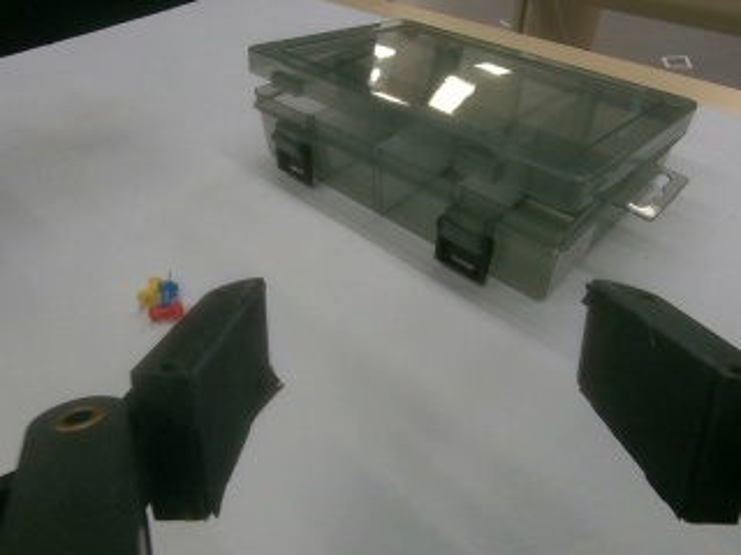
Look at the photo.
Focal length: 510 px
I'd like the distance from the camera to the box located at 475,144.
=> Around 21 centimetres
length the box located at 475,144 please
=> Around 22 centimetres
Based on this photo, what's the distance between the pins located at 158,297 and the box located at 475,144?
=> Around 15 centimetres
